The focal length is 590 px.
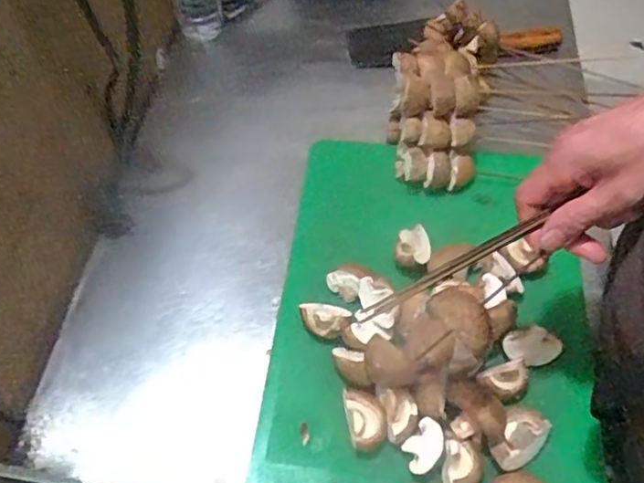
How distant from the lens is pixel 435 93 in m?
0.684

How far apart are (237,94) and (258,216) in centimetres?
22.4

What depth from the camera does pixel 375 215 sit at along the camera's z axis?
710mm

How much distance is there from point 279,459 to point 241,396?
0.104 m

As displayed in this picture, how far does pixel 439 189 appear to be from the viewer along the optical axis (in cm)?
70.6

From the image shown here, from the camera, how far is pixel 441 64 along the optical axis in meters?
0.719

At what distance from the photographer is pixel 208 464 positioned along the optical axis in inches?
23.34

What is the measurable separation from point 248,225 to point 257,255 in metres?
0.050

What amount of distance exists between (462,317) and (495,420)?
13.0 cm

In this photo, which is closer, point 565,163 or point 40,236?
point 565,163

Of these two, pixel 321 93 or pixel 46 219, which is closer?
pixel 46 219

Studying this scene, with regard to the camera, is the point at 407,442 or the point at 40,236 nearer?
the point at 407,442

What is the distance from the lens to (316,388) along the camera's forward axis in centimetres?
58.7

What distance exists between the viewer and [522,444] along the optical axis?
534mm

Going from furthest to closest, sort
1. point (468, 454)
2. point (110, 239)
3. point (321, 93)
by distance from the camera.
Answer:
point (321, 93) → point (110, 239) → point (468, 454)

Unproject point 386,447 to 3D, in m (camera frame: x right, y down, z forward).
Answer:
(0.060, 0.191, 0.543)

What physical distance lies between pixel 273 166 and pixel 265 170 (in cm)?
1.3

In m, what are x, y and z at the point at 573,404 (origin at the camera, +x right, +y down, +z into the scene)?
(0.246, 0.160, 0.574)

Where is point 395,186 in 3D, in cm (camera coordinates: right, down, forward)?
(8.9, -6.6, 71.8)

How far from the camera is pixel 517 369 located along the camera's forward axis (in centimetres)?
56.2

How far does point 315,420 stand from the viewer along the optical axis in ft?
1.858

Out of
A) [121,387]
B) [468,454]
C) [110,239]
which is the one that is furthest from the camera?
[110,239]

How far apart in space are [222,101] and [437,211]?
34.8 centimetres
